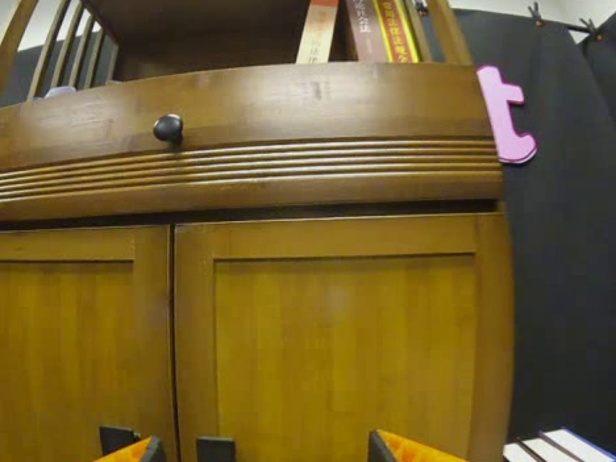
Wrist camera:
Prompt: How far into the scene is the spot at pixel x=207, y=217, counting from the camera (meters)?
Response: I'd estimate 0.35 m.

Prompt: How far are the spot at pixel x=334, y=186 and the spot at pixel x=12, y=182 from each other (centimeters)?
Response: Just about 32 cm.

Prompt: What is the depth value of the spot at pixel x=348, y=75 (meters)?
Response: Looks like 0.37 m.

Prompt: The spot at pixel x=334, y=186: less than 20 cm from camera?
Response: Nope

